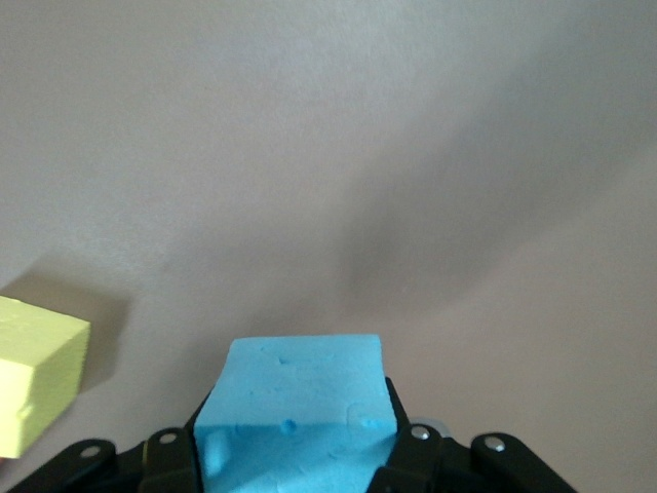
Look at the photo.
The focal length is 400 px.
What is the true 3D distance from the light blue block at (293, 402) to the yellow block at (36, 385)?
1: 11.2 inches
2: 4.4 inches
3: 7.0 inches
3
how far away is the light blue block at (293, 402) from the camera in this shot
1: 2.5 inches
2: 16.7 inches
3: 8.9 inches
4: 4.7 inches
4
Camera distance of the yellow block at (36, 385)?
1: 4.6 inches
2: 8.4 inches
3: 2.5 inches
2
